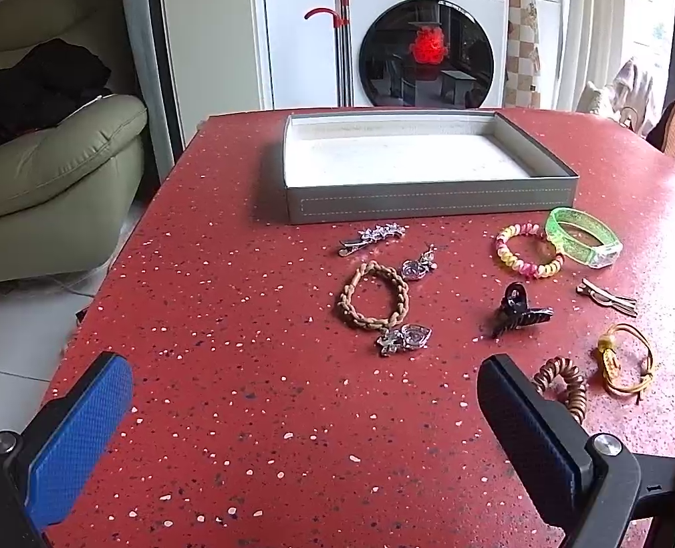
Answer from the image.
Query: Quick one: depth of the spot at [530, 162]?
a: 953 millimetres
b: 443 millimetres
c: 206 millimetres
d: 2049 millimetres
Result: b
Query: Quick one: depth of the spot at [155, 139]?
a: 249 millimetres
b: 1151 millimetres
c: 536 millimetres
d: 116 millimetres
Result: b
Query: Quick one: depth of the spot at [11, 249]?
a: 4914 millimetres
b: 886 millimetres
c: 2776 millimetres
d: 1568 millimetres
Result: b
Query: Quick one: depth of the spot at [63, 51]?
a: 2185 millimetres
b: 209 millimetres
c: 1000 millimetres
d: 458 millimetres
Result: c
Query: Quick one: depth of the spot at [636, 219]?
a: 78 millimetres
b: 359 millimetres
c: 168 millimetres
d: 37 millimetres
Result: b
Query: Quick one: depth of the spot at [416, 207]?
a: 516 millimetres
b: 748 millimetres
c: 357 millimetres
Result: c
